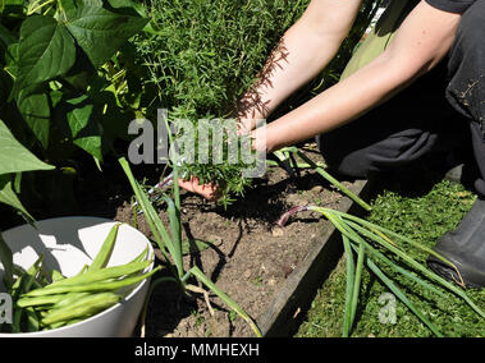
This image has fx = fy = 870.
<question>I'd like the real length of the green bean pod located at (94,285), please. [cm]</question>
<answer>18 centimetres</answer>
<question>What distance is there between the green bean pod located at (94,285) and the uprooted plant located at (175,246) in cm?</question>
<answer>15 centimetres</answer>
